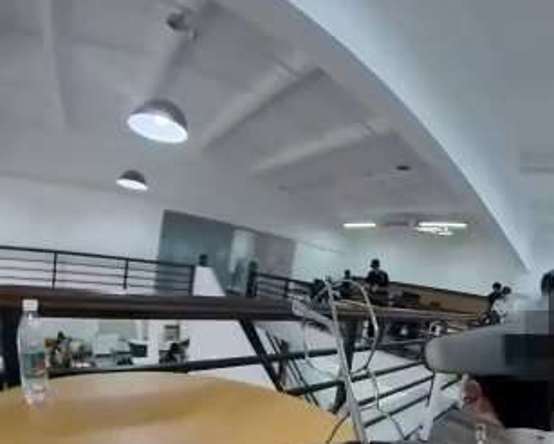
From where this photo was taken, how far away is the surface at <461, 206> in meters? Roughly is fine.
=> Approx. 5.6 m.
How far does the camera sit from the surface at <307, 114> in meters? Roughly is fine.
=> Approx. 4.6 m.
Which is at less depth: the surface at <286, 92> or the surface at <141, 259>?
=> The surface at <286, 92>.
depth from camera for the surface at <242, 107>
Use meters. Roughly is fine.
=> Approx. 4.9 m.
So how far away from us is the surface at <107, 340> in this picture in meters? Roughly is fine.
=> Approx. 6.7 m.
